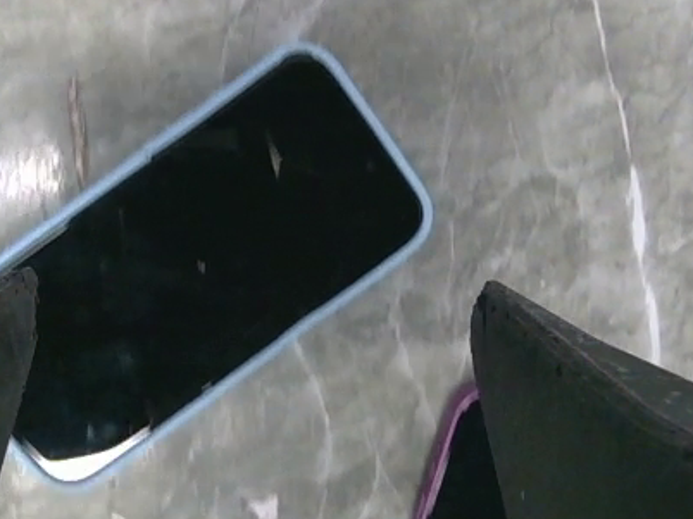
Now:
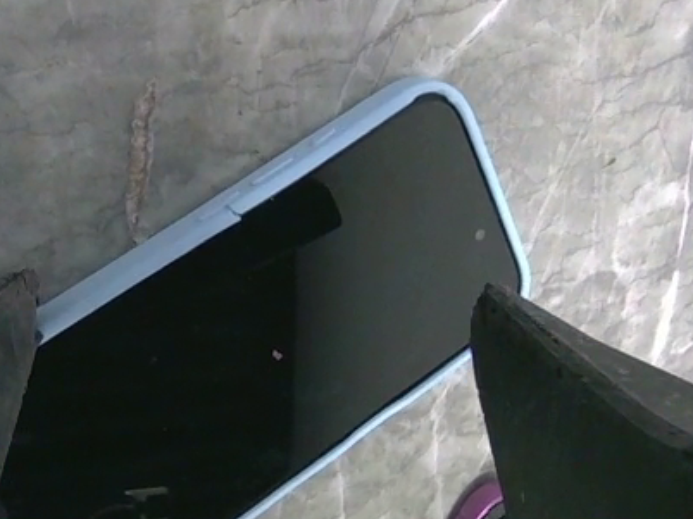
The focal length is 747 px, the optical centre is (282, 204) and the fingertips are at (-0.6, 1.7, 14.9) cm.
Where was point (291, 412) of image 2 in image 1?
[231, 313]
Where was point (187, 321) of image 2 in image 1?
[124, 240]
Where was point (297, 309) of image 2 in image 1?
[214, 226]
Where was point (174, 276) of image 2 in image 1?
[107, 207]
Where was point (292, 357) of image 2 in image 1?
[217, 266]
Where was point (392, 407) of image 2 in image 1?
[326, 307]
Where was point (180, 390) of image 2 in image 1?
[131, 295]
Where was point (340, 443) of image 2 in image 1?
[285, 340]
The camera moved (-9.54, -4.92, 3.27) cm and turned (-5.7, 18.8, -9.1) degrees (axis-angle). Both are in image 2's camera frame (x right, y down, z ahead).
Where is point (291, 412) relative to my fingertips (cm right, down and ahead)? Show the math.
Match in image 1: (231, 313)
Lens distortion: small
With the camera's turn undone = (231, 313) rotated by (5.7, -18.8, 9.1) degrees = (-40, 213)
Shift in x = -40 - 291 = -331 px
Pixels from centre = -40 - 282 = -322 px
Depth = (focal length · move right - pixels from centre · move ahead) / shift = (747 · (-9.54) - (-322) · 3.27) / (-331) = (-7126.38 - (-1052.94)) / (-331) = -6073.44 / (-331) = 18.3 cm
Right of the camera = (x - centre x) · depth / focal length = (291 - 282) · 18.3 / 747 = 0.2 cm
Down from the camera = (y - centre y) · depth / focal length = (412 - 204) · 18.3 / 747 = 5.1 cm
From the fingertips = (right, down, depth) - fingertips = (0.2, 5.1, 18.3) - (-0.6, 1.7, 14.9) = (0.8, 3.4, 3.4) cm
Between the fingers? no
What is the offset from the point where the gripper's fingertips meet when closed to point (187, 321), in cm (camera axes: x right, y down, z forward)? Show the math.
Match in image 1: (124, 240)
Lens distortion: small
With the camera's turn undone = (124, 240) rotated by (5.7, -18.8, 9.1) degrees = (-160, 115)
Shift in x = -160 - 187 = -347 px
Pixels from centre = -160 - 282 = -442 px
Depth = (focal length · move right - pixels from centre · move ahead) / shift = (747 · (-9.54) - (-442) · 3.27) / (-347) = (-7126.38 - (-1445.34)) / (-347) = -5681.04 / (-347) = 16.4 cm
Right of the camera = (x - centre x) · depth / focal length = (187 - 282) · 16.4 / 747 = -2.1 cm
Down from the camera = (y - centre y) · depth / focal length = (321 - 204) · 16.4 / 747 = 2.6 cm
From the fingertips = (right, down, depth) - fingertips = (-2.1, 2.6, 16.4) - (-0.6, 1.7, 14.9) = (-1.5, 0.9, 1.5) cm
Between the fingers? maybe
